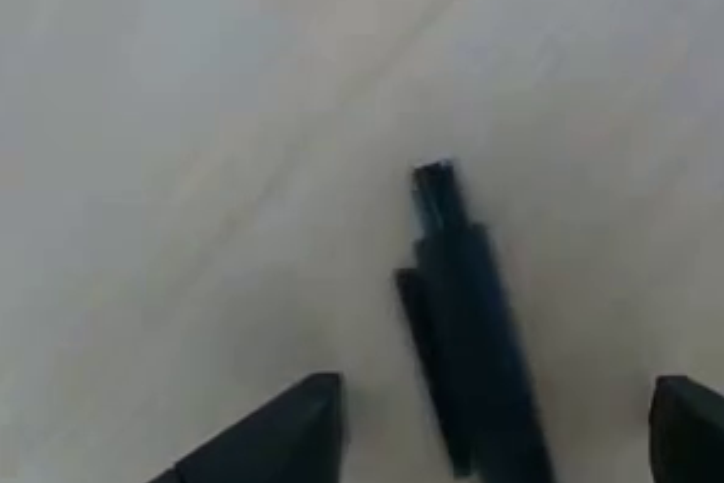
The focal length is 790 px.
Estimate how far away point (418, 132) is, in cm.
10.6
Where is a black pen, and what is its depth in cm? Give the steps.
Location: (486, 447)
Edges: (451, 460), (543, 434)
Apparent size = √((543 - 451)² + (460 - 434)²) = 96 px
True size ≈ 1.3 cm
Distance = focal length × true size / apparent size = 790 × 1.3 / 96 = 10.7 cm
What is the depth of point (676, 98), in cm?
10.7
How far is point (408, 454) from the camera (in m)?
0.110
